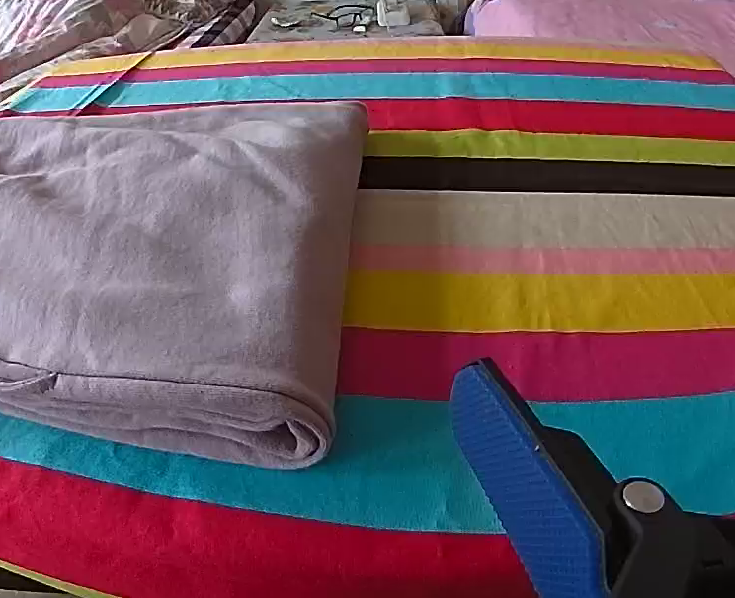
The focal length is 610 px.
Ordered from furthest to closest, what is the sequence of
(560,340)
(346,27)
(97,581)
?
(346,27) > (560,340) > (97,581)

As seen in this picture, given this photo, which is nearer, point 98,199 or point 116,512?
point 116,512

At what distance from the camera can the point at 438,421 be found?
27.2cm

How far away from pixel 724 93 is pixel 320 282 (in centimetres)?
51.8

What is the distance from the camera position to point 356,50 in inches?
25.56

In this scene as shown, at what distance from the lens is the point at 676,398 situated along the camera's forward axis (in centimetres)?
27.5

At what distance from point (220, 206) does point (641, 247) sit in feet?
0.851

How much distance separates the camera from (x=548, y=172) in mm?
435

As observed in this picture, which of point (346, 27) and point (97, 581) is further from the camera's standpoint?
point (346, 27)

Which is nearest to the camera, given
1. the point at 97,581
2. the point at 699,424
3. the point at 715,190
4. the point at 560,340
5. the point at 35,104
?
the point at 97,581

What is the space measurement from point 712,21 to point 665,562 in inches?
56.29

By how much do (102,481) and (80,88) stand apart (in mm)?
531

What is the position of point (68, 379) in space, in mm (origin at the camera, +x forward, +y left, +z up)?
(233, 121, -36)

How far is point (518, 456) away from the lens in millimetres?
99

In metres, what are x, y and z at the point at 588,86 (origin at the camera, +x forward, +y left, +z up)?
(0.556, -0.228, 0.195)

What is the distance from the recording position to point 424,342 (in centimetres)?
31.1

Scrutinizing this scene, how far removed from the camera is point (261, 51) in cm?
66.1

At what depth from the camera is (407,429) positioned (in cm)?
26.9

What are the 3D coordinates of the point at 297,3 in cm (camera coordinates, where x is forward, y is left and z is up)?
(162.6, 17.3, 84.6)

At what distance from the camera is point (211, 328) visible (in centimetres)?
25.8

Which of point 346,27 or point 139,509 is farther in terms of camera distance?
point 346,27

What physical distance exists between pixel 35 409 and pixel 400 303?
0.632 ft

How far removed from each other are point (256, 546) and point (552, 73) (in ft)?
1.743
